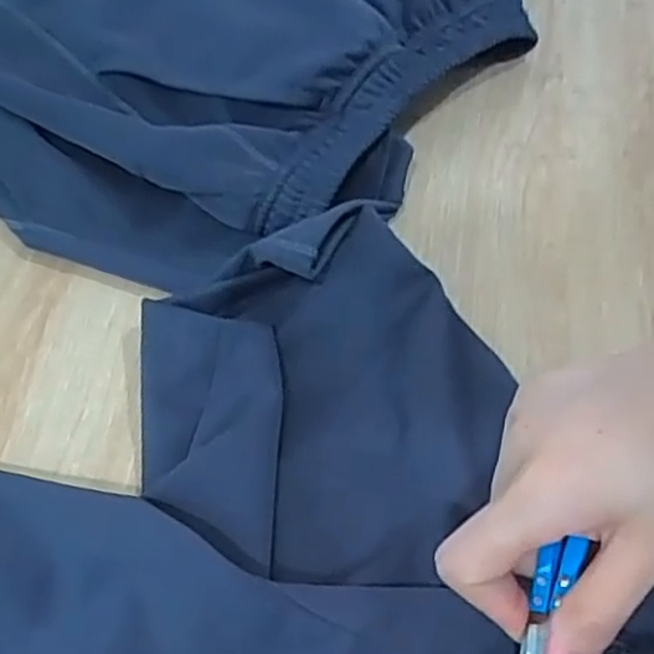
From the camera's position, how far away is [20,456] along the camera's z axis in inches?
14.89

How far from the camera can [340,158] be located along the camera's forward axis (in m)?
0.46

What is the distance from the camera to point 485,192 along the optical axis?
1.580 ft

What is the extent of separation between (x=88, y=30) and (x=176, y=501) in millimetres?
320

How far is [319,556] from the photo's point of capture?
1.108ft

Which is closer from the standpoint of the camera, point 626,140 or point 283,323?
point 283,323

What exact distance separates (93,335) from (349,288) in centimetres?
14.0

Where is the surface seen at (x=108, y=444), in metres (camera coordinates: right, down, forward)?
(-0.109, 0.059, 0.384)

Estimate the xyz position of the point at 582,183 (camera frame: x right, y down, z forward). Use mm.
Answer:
(154, -85, 489)

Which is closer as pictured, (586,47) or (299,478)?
(299,478)

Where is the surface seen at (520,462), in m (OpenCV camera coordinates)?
(0.061, 0.044, 0.248)

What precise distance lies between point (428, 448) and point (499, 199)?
0.19 m

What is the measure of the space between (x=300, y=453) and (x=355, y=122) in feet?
0.68

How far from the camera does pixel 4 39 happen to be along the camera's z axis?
0.50 metres

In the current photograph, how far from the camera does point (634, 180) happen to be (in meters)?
0.49

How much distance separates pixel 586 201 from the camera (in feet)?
1.57

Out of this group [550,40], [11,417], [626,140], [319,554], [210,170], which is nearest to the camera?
[319,554]

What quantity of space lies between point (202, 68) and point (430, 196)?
0.513ft

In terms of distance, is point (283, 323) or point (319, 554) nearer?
point (319, 554)

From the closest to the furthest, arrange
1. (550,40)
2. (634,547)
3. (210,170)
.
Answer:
1. (634,547)
2. (210,170)
3. (550,40)

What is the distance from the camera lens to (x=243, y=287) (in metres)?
0.42

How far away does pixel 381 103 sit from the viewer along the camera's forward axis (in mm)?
470

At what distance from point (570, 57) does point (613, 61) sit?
0.100ft
